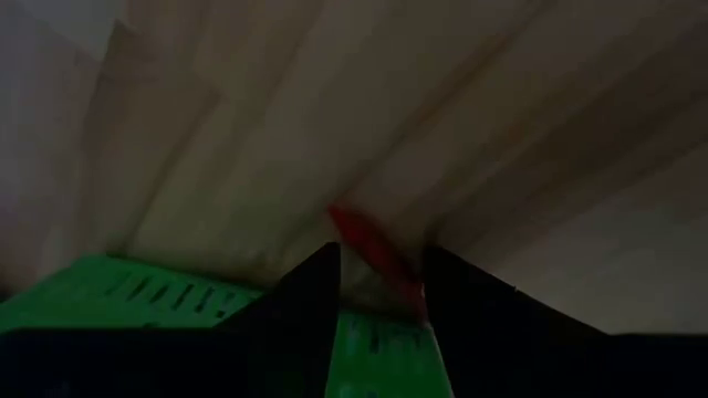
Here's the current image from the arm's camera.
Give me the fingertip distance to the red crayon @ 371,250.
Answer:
approx 1 cm
